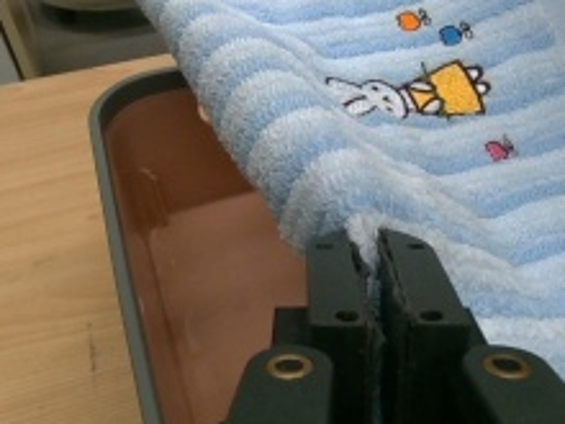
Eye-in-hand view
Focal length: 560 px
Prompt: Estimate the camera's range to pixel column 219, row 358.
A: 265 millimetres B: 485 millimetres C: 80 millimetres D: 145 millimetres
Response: A: 265 millimetres

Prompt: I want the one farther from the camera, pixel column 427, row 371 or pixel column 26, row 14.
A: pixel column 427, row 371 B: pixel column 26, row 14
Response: B: pixel column 26, row 14

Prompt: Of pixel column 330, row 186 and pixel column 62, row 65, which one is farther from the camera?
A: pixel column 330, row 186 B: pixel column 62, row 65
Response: B: pixel column 62, row 65

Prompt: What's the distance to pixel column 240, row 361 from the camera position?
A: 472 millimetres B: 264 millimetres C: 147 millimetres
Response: B: 264 millimetres

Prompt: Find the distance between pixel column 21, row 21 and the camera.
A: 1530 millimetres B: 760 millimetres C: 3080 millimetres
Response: A: 1530 millimetres

